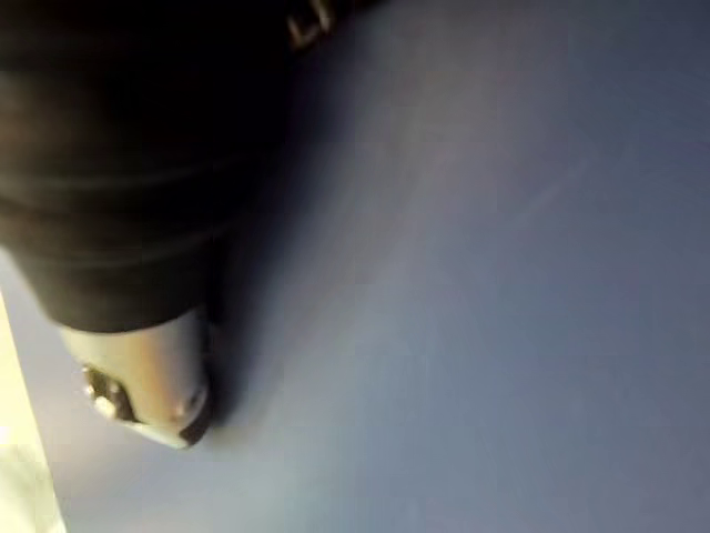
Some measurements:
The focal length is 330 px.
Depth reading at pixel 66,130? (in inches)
It's roughly 3.6 in from the lens.
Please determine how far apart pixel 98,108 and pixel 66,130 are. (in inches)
The distance is about 0.4 in.
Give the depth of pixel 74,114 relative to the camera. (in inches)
I'd say 3.5 in.
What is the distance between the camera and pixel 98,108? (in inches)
I'd say 3.6 in.
